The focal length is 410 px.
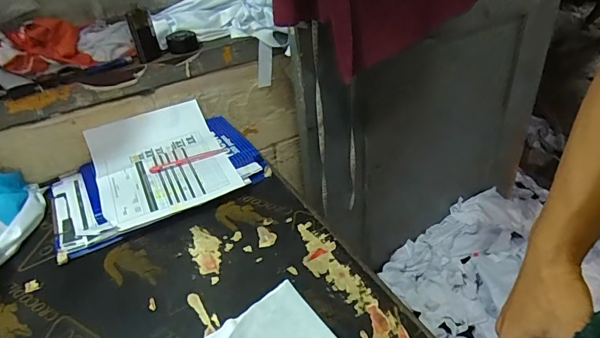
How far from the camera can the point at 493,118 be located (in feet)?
4.09

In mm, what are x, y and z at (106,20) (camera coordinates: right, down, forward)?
(-344, -263, 728)

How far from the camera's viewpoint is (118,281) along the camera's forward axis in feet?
1.80

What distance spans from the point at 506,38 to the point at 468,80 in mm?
151

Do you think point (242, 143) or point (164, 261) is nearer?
point (164, 261)

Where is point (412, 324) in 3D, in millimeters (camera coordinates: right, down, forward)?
(123, 171, 451)

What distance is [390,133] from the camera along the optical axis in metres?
1.05

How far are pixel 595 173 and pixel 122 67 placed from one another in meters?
0.70

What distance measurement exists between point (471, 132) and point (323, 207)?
1.778 ft

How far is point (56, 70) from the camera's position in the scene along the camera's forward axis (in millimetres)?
720

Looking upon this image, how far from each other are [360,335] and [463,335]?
2.763 feet

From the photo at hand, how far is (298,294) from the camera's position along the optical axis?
1.597ft

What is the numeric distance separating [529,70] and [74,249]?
4.068 ft

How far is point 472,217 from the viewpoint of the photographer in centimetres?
132.3

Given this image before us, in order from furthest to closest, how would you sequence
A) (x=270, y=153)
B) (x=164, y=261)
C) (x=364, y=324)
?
(x=270, y=153) > (x=164, y=261) > (x=364, y=324)

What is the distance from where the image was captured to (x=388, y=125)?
103.4cm

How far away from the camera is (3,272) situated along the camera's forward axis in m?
0.58

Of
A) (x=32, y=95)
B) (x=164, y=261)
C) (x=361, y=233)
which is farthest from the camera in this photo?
(x=361, y=233)

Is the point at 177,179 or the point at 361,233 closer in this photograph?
the point at 177,179

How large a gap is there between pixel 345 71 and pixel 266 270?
0.37m

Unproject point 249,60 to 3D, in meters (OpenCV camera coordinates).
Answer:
(-0.104, -0.225, 0.848)

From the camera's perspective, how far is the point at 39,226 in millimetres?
649

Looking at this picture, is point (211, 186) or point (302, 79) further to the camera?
point (302, 79)
